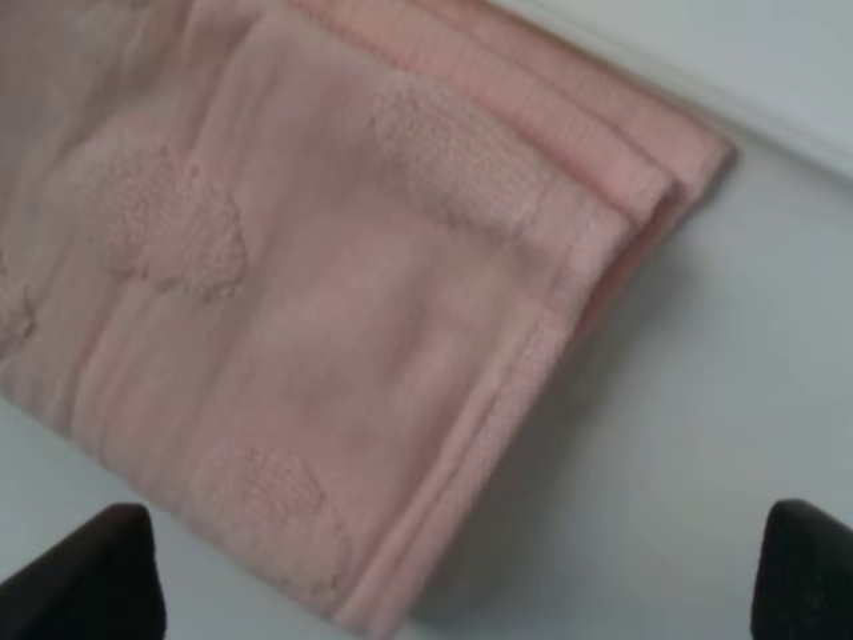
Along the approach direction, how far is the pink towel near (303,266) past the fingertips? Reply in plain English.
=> In the pointing direction, the distance still to close between the jaws and the pink towel near (303,266) is 2.4 inches.
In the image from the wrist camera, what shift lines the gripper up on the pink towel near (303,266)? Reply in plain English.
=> Relative to where the gripper currently aims, the pink towel near (303,266) lies 1.1 inches left and 0.8 inches up.
